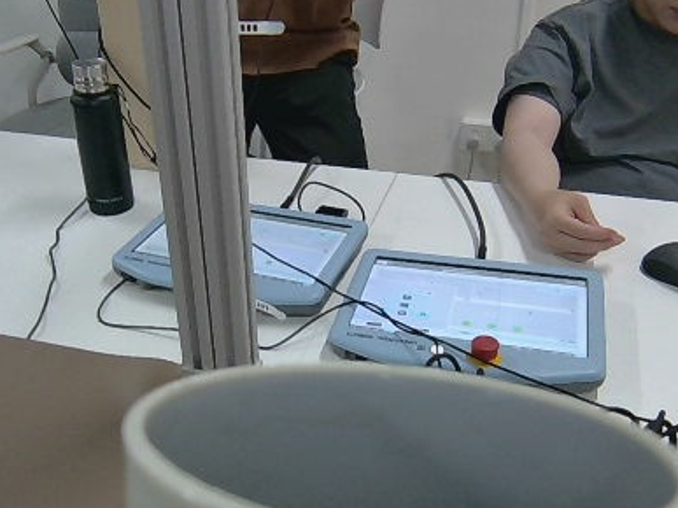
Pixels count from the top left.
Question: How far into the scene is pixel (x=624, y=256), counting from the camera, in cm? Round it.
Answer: Looks like 112 centimetres.

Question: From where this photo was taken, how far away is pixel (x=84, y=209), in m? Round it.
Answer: Estimated at 1.25 metres.

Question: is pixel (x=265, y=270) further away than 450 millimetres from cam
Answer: Yes

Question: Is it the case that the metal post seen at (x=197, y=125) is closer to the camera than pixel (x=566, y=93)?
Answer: Yes

